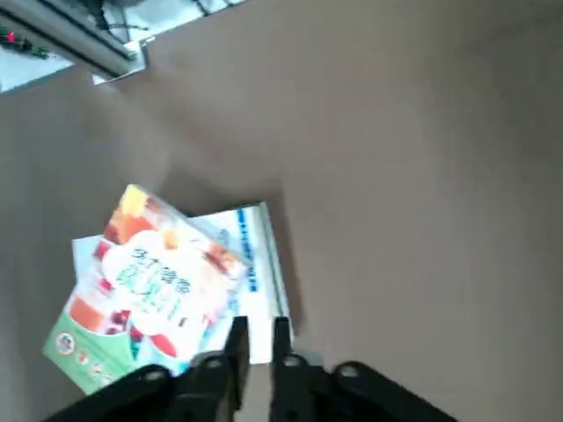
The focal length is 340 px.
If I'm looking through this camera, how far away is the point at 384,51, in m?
~0.388 m
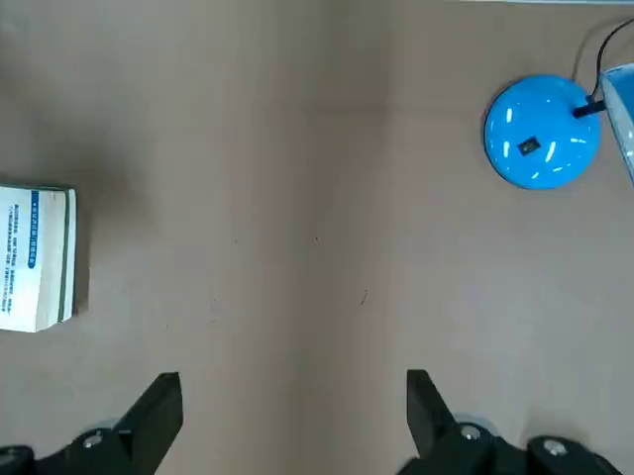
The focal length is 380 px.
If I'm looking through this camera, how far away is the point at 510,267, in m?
~0.491 m
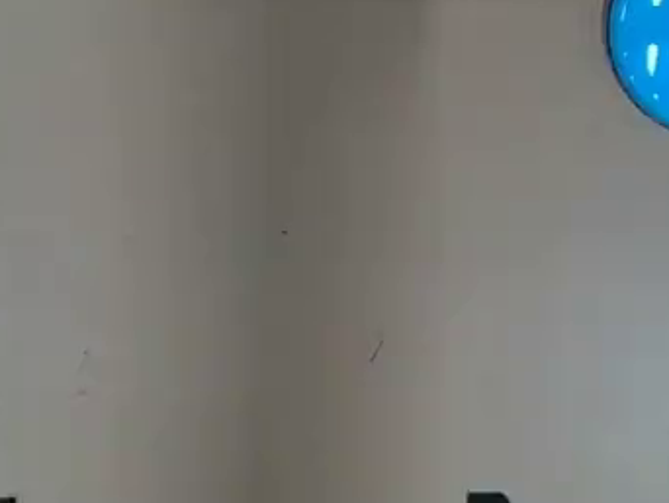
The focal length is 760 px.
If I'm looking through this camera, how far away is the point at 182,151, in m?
~0.490 m
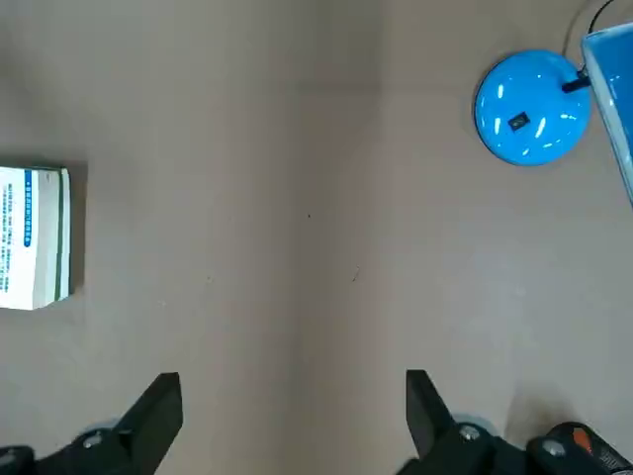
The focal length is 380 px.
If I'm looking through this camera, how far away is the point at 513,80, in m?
~0.457 m
